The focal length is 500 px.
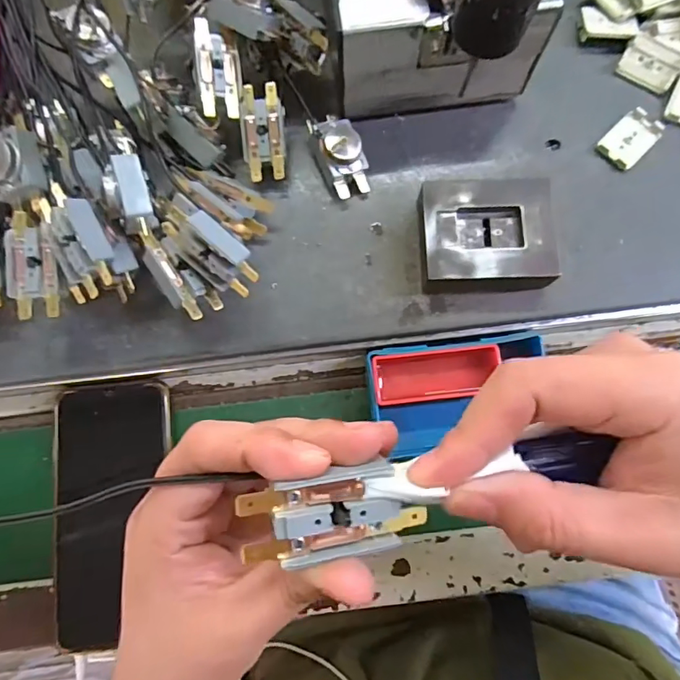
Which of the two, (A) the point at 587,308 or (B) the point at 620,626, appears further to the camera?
(B) the point at 620,626

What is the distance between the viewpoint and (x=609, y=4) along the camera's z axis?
34.7cm

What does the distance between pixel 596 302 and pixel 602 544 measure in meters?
0.23

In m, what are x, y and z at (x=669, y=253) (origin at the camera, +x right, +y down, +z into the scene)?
(0.220, -0.058, 0.334)

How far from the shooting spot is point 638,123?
0.34 meters

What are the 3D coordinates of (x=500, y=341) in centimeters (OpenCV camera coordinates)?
(10.3, 0.1, 31.9)

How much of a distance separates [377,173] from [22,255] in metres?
0.23

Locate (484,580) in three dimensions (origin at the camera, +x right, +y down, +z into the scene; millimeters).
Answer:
(94, 155, 323)

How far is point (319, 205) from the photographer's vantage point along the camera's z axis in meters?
0.34

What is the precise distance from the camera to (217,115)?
315 mm

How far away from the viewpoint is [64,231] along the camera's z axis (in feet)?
0.86

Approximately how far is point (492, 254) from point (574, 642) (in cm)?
27.9

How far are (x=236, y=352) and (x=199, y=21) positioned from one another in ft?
0.69

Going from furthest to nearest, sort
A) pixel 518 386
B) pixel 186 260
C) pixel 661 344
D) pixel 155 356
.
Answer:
pixel 661 344, pixel 155 356, pixel 186 260, pixel 518 386

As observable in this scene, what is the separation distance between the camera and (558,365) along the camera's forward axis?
139mm

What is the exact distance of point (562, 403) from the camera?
140 mm

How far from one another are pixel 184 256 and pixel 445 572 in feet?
0.84

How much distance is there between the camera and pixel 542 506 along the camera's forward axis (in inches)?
5.65

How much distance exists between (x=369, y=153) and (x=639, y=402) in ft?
0.86

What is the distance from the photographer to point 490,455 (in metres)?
0.15

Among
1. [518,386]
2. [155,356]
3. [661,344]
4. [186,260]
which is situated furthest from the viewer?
[661,344]

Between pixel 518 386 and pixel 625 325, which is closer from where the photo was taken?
pixel 518 386

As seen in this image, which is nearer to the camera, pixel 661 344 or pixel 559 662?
pixel 559 662
